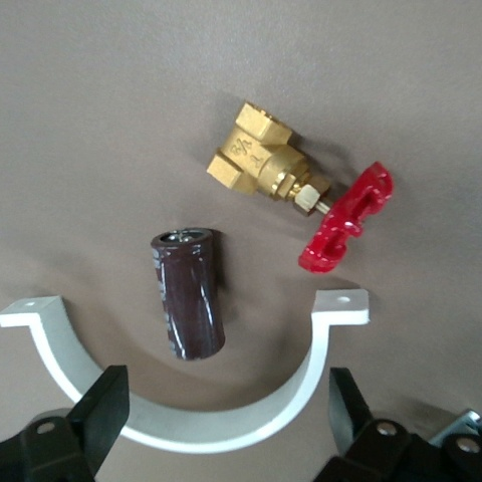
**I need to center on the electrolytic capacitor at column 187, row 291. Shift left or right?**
left

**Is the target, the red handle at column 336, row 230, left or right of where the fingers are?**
right

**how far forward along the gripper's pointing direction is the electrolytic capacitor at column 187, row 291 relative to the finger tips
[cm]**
about 2.4 centimeters

